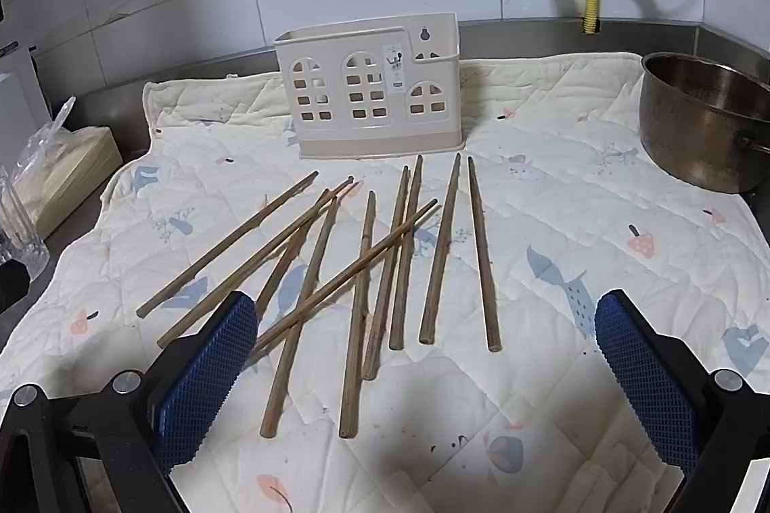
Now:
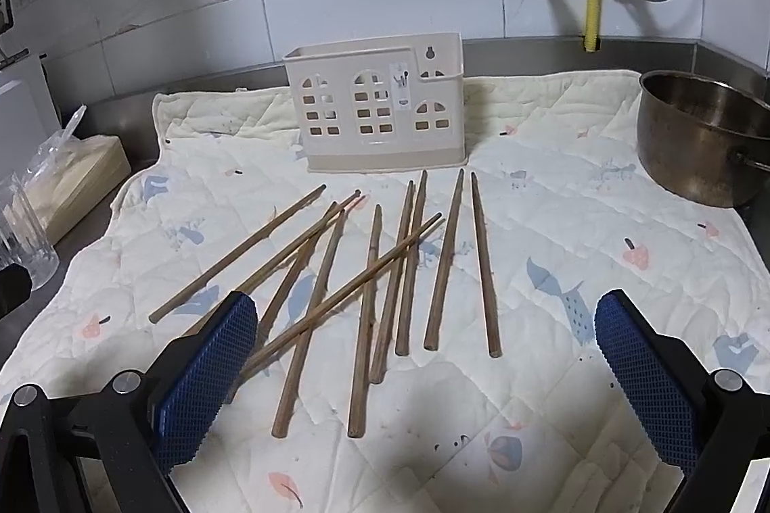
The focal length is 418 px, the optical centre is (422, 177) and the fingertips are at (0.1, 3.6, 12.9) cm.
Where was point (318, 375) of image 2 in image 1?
[309, 371]
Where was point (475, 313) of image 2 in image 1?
[473, 305]
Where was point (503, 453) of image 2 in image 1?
[503, 454]
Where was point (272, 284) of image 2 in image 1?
[262, 275]
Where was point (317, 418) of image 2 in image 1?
[308, 417]
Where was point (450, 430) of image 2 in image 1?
[448, 429]
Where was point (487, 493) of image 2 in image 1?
[486, 496]
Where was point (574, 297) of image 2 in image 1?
[577, 286]
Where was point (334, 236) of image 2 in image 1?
[326, 225]
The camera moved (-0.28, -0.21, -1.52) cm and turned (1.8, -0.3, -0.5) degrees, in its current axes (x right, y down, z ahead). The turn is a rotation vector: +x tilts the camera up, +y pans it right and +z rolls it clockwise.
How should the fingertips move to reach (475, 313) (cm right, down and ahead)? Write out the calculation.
Same point in image 1: (473, 305)
Lens distortion: small
Corrected for the turn = (473, 305) rotated by (-1.8, 0.3, 0.5) degrees = (475, 320)
Disparity in y = 320 - 313 = 7 px, too small to triangulate
Depth by eye ~ 28.4 cm
Right of the camera ~ 3.8 cm
Down from the camera ~ 9.7 cm
From the fingertips = (right, down, depth) - fingertips = (3.8, 9.7, 28.4) - (0.1, 3.6, 12.9) = (3.7, 6.1, 15.5) cm
If I closed now, would that point be between the fingertips? no
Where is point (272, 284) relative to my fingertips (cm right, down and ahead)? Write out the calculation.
Same point in image 1: (262, 275)
Lens distortion: too large to triangulate
Depth by eye ~ 32.9 cm
Right of the camera ~ -12.7 cm
Down from the camera ~ 9.1 cm
From the fingertips = (right, down, depth) - fingertips = (-12.7, 9.1, 32.9) - (0.1, 3.6, 12.9) = (-12.8, 5.5, 20.0) cm
If I closed now, would that point be between the fingertips? no
